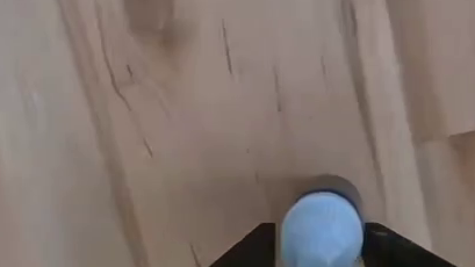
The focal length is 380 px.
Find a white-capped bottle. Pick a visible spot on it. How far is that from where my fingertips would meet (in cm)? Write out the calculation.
Where the fingertips would meet: pixel (326, 237), depth: about 10.9 cm
White-capped bottle: pixel (319, 236), depth: about 9.4 cm
Ahead = object depth - fingertip depth = 9.4 - 10.9 = -1.5 cm
Right of the fingertips: about -0.3 cm
Down from the fingertips: about -0.3 cm
Total distance = sqrt(ahead^2 + right^2 + down^2) = sqrt((-1.5)^2 + (-0.3)^2 + (-0.3)^2) = 1.6 cm
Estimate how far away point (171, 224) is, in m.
0.122
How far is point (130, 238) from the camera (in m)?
0.125
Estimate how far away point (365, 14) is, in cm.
10.3
